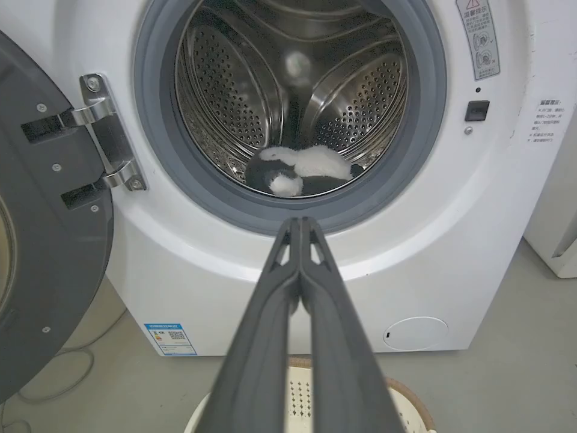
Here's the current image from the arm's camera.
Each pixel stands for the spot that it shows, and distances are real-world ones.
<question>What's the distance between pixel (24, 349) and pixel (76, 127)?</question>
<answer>25.9 centimeters</answer>
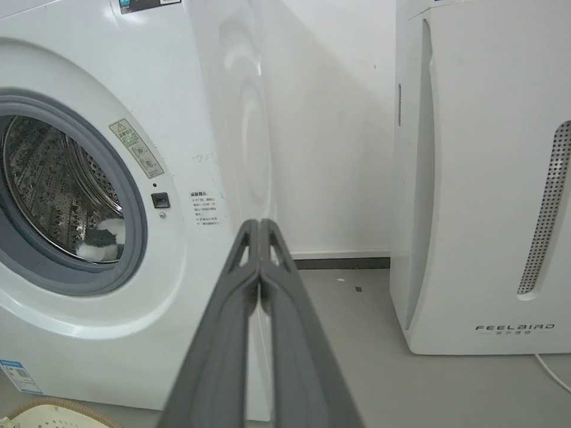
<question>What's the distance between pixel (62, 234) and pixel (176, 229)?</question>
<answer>36.7 centimeters</answer>
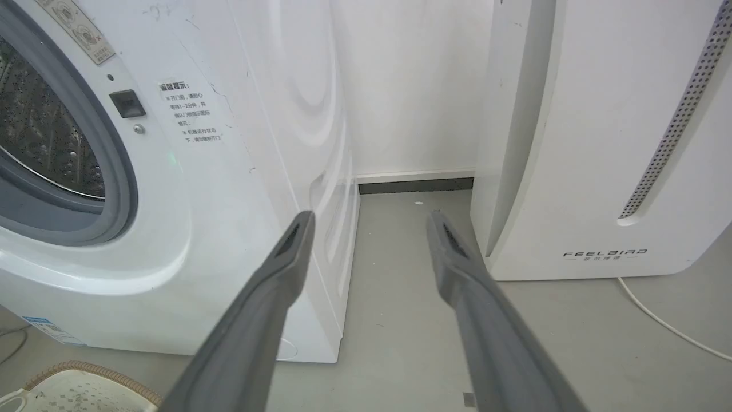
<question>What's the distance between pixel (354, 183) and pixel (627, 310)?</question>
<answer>63.5 centimeters</answer>
